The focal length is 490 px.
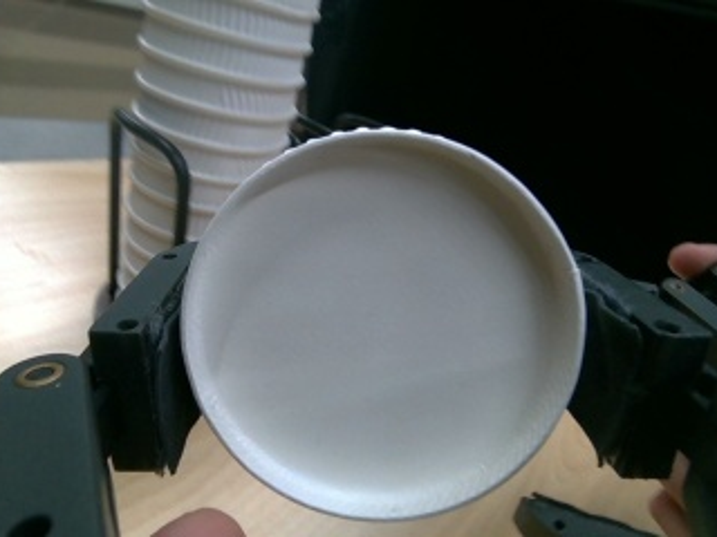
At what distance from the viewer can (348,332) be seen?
0.090 meters

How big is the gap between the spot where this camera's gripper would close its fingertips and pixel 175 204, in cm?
13.5

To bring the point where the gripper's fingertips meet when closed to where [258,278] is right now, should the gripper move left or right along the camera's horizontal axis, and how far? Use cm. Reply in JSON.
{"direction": "left", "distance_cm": 1.9}

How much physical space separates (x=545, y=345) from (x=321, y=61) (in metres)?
1.583

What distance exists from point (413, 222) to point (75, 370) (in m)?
0.060

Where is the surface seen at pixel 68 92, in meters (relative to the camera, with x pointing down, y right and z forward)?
(-0.523, -0.861, 1.372)

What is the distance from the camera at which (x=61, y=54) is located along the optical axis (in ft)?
4.294

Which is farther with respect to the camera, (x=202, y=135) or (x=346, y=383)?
(x=202, y=135)

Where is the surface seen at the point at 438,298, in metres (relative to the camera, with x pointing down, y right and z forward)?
(0.005, 0.014, 0.089)

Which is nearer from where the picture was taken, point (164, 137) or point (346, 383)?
point (346, 383)

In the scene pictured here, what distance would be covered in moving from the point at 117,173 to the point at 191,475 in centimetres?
16.0

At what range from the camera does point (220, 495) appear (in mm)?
212

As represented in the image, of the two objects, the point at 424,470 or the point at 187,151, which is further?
the point at 187,151

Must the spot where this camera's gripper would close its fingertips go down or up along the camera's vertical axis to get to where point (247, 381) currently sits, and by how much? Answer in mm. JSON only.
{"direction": "down", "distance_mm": 19}

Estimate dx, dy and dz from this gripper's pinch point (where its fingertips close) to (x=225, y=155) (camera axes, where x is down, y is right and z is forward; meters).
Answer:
(-0.054, -0.062, 0.108)

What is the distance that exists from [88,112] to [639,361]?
170.0cm

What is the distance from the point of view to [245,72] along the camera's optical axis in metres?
0.205

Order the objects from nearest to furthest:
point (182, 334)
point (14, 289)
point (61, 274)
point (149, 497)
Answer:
point (182, 334), point (149, 497), point (14, 289), point (61, 274)

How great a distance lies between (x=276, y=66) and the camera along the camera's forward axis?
0.214 meters

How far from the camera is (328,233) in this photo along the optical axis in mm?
87

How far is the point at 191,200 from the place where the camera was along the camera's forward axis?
0.224m

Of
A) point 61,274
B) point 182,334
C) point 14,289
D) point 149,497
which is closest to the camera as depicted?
point 182,334

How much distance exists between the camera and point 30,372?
6.7 cm

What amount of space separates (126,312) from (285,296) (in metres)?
0.027

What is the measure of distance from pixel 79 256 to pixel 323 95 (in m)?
1.322

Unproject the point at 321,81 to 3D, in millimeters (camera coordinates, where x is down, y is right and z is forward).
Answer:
(-591, -119, 1530)

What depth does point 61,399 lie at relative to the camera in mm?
62
